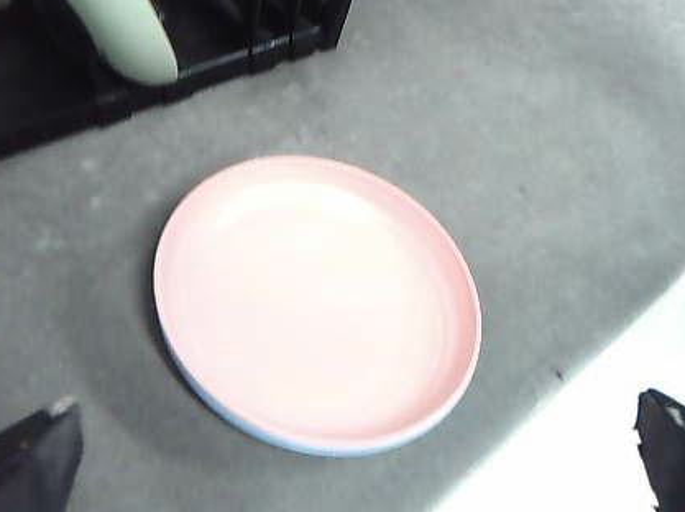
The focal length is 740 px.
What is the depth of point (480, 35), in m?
0.709
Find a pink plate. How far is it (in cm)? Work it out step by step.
Location: (317, 301)
Edge pixels: (158, 305), (478, 305)
Apparent size = 478 − 158 = 320 px
Real size ≈ 20.2 cm
Distance = focal length × real size ÷ apparent size = 740 × 20.2 ÷ 320 = 46.7 cm
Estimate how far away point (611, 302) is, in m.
0.556
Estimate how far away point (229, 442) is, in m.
0.411
